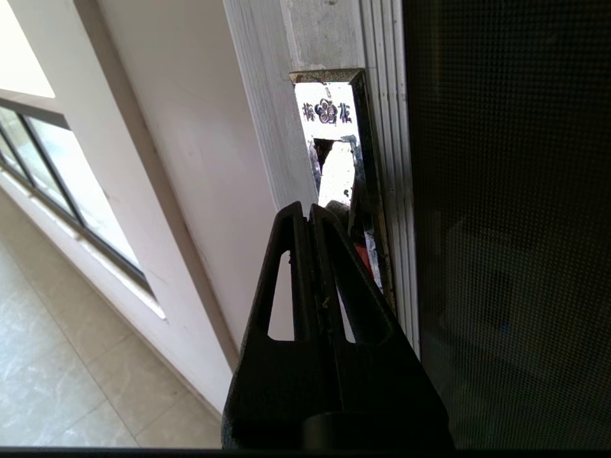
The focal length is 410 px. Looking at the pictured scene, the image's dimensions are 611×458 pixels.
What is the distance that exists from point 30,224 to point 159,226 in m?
3.218

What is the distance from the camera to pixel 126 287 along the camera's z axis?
1.585 m

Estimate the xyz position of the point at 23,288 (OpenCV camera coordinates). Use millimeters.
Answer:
(-1860, 393, 2583)

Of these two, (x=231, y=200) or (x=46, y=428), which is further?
(x=46, y=428)

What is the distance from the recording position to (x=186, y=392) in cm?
170.2

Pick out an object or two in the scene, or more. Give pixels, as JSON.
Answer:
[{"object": "recessed latch", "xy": [335, 146]}]

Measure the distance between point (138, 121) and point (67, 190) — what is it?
143.1 centimetres

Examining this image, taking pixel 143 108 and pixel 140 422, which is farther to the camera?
pixel 140 422

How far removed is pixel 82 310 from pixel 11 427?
2.290 feet

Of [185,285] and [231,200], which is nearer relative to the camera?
[231,200]

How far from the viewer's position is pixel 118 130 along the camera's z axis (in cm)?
74.1

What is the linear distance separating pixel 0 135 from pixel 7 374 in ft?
5.001

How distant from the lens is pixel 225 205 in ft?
2.119

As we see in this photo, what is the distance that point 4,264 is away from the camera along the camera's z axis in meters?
2.887

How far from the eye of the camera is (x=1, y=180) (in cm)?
350.0

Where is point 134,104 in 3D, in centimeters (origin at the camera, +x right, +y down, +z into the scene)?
(-30.0, -21.9, 70.3)

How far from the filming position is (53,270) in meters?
2.687

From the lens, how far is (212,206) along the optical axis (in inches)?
26.96
